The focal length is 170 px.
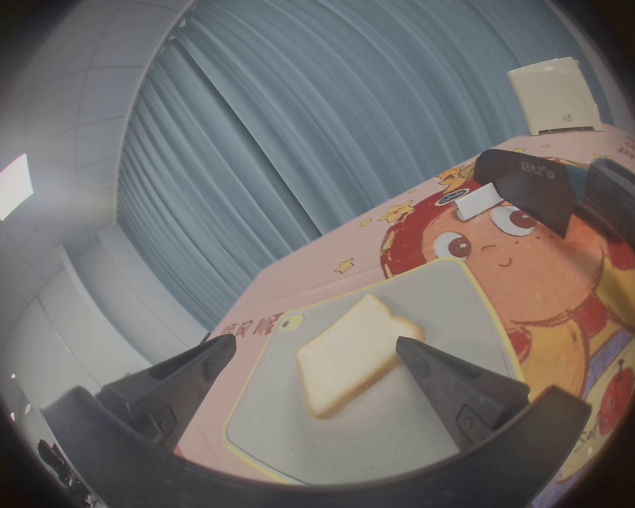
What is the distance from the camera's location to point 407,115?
617mm

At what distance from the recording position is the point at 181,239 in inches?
59.71

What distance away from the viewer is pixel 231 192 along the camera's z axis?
108.2cm

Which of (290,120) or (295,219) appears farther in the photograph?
(295,219)

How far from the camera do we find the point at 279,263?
580 millimetres

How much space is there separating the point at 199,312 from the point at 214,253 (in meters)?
1.596

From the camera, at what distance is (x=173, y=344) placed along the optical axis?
2.251 metres

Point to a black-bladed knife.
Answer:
(526,187)

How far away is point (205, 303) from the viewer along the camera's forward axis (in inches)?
82.67

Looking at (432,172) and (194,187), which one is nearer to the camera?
(432,172)

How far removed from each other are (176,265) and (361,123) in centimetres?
243.8

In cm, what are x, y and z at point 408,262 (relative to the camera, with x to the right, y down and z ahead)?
(10.7, 1.0, 19.0)

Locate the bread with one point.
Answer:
(351, 353)

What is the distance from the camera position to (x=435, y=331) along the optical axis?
4.12 inches

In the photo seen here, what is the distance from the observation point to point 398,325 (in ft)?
0.389

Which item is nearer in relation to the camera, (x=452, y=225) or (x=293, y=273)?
(x=452, y=225)

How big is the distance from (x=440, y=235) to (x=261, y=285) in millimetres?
467

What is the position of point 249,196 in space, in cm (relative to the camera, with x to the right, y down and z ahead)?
(-44.3, -37.1, 104.1)

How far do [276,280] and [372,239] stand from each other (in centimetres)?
27.2
